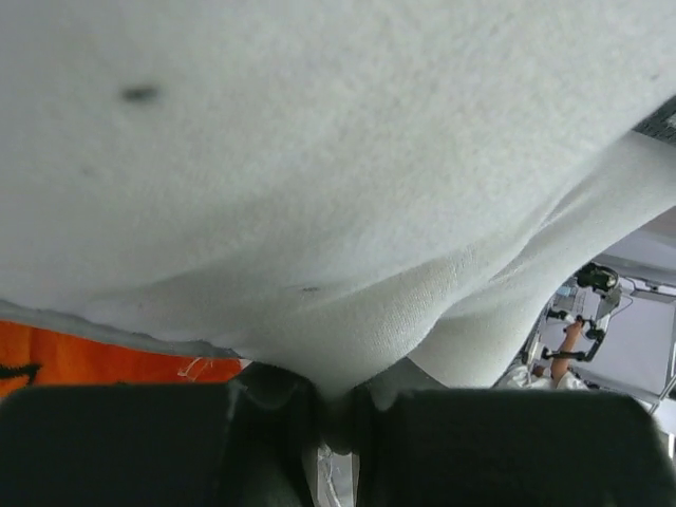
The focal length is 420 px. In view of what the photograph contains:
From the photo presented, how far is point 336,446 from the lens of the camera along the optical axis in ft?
0.330

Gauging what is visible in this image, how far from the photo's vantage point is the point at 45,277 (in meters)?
0.074

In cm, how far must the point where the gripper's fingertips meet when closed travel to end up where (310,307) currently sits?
6.9

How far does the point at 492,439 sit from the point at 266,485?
0.031 m

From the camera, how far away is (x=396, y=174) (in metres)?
0.065

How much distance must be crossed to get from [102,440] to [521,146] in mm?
67

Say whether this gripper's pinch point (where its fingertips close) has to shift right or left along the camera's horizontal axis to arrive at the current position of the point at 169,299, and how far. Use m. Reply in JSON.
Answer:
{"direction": "left", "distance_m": 0.032}

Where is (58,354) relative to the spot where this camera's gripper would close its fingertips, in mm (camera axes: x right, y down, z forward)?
(-162, 38, 89)

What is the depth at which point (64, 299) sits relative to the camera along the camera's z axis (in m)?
0.080

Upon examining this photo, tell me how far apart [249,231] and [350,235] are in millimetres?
17

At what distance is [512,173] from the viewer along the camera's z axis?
0.070m

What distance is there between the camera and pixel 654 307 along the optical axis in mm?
2335

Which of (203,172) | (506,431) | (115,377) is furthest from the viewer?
(115,377)

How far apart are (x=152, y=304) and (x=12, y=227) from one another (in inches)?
1.07

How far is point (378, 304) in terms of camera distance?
3.20 inches

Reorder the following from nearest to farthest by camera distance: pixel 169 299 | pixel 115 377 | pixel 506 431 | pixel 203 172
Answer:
pixel 506 431 < pixel 203 172 < pixel 169 299 < pixel 115 377

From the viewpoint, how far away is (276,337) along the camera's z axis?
0.086 metres

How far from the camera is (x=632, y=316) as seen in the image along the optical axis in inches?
95.15

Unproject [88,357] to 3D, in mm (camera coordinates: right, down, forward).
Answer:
(-157, 60, 255)

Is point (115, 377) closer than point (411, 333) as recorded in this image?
No

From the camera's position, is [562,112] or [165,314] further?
[165,314]

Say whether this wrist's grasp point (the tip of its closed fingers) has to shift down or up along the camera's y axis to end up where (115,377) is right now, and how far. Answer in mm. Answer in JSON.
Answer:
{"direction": "down", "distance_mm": 59}

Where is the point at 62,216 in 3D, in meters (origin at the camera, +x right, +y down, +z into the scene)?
(-0.043, -0.007, 0.064)

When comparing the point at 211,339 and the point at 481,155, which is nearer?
the point at 481,155

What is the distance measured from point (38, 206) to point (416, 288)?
6.6 centimetres

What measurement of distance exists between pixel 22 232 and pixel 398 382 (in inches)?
2.69

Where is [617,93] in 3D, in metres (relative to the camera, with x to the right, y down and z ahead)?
(0.042, -0.025, 0.062)
